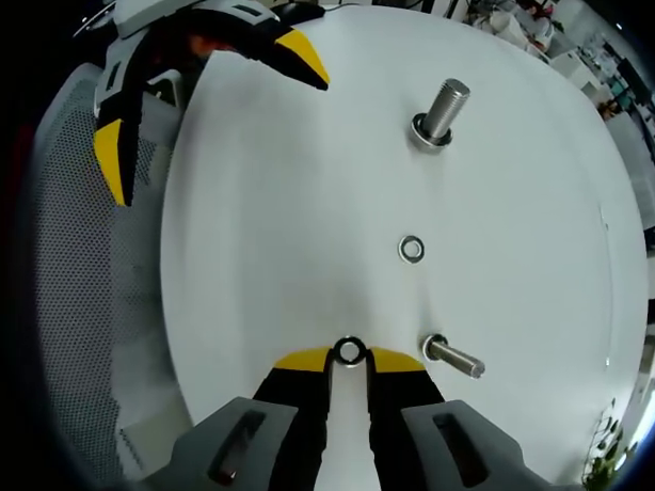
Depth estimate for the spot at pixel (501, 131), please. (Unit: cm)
16.8 cm
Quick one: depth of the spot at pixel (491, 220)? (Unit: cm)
15.0 cm
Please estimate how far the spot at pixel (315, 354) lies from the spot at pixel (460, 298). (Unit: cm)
11.1 cm
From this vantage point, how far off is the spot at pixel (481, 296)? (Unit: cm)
13.9 cm
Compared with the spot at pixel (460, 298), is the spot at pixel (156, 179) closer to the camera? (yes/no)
no
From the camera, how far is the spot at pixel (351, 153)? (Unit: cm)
16.4 cm
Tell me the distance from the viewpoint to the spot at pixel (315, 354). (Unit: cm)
9.7 cm
